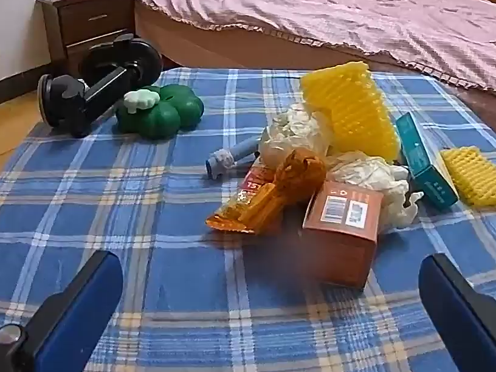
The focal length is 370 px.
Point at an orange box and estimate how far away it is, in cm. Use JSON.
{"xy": [339, 231], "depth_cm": 20.4}
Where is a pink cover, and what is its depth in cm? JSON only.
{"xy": [346, 17], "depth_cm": 109.4}
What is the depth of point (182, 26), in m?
1.453
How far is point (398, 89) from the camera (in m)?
0.504
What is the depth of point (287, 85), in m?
0.490
